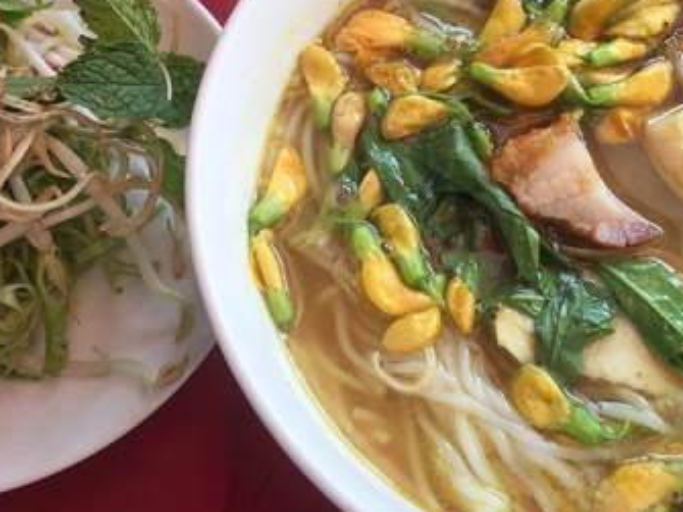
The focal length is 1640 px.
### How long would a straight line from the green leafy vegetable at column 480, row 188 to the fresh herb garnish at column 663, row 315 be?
~2.0 in

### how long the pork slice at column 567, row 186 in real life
~1.5 in

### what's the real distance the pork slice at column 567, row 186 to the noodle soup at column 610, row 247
~0.7 in

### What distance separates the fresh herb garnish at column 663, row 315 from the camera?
~14.7 in

